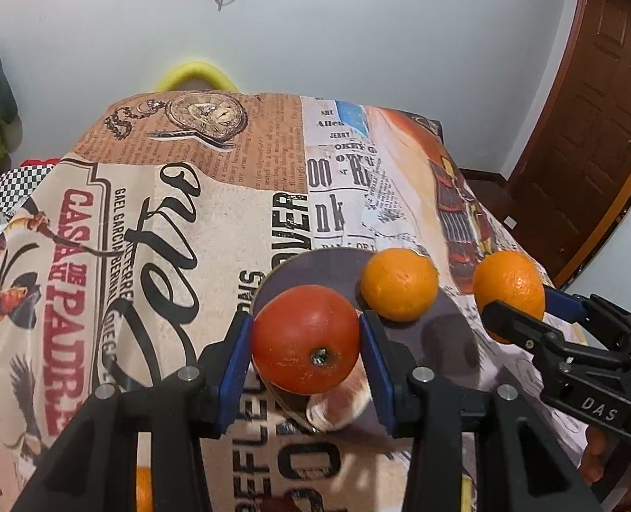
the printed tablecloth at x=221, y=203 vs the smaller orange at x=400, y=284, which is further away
printed tablecloth
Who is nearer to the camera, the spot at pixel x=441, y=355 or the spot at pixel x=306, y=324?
spot at pixel x=306, y=324
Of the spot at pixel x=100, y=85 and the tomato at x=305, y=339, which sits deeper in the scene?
spot at pixel x=100, y=85
